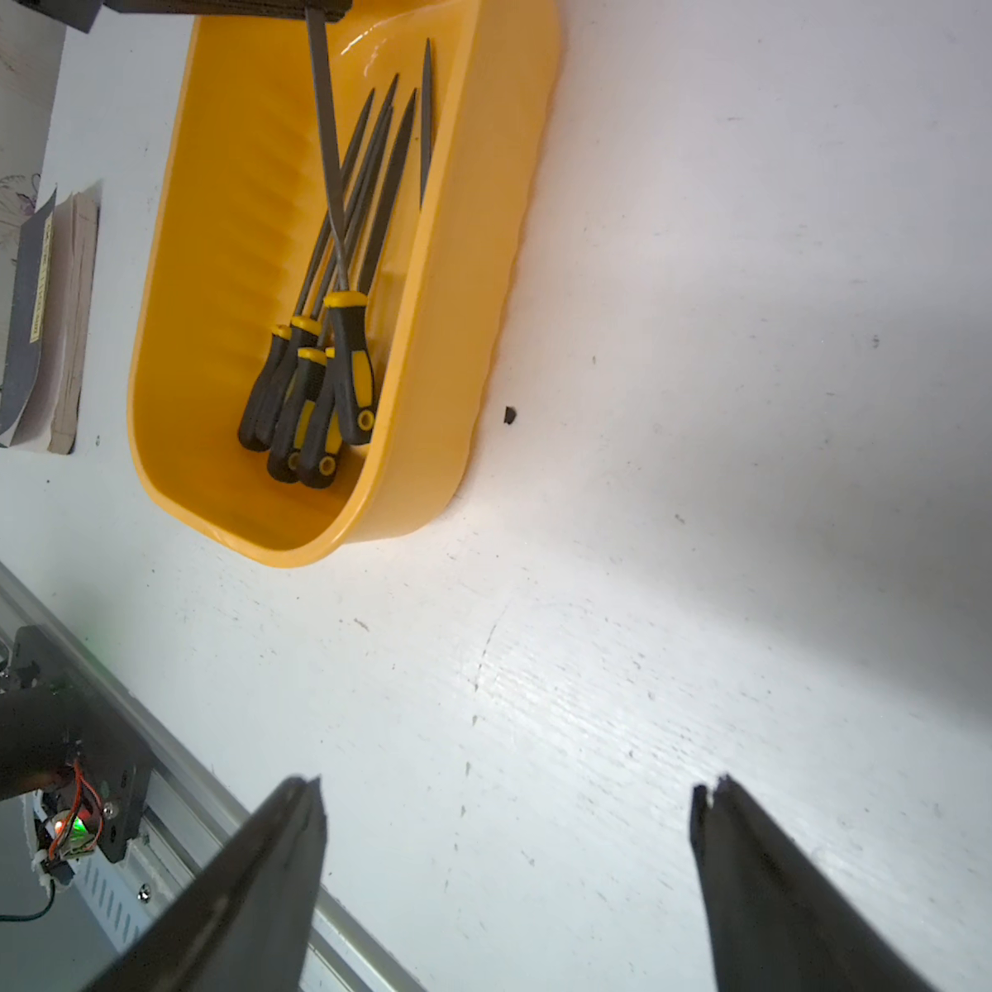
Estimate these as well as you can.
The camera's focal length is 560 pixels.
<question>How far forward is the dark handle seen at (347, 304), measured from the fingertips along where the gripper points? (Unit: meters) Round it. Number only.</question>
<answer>0.19</answer>
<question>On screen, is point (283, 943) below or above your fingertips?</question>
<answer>below</answer>
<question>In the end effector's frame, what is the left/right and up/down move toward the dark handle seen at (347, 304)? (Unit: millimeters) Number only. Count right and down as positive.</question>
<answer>-65, -48</answer>
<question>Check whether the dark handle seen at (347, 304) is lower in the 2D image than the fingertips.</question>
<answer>no</answer>
